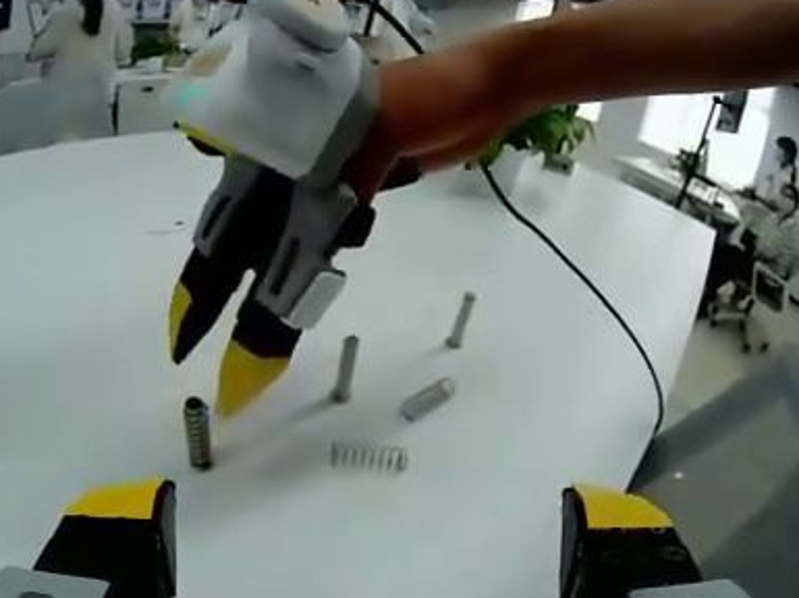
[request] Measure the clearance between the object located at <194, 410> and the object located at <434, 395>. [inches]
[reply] 5.7
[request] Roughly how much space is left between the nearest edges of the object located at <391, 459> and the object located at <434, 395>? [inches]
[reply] 1.3
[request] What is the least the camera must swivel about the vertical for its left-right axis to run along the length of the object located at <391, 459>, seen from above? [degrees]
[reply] 8
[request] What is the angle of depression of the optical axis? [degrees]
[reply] 30
